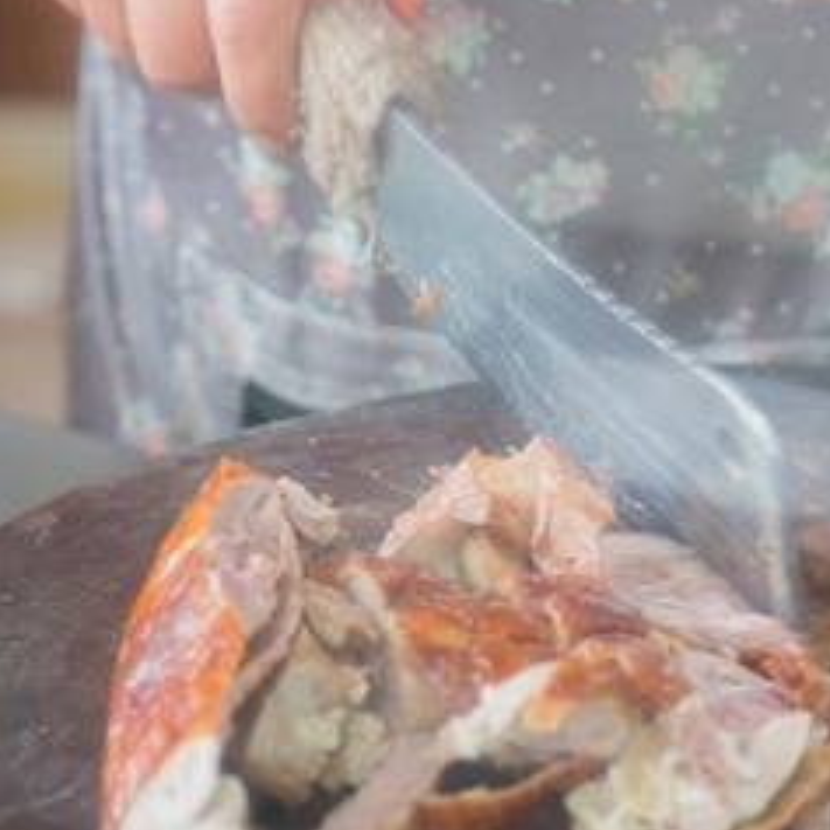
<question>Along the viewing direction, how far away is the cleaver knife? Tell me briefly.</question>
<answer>About 957 millimeters from the camera.</answer>
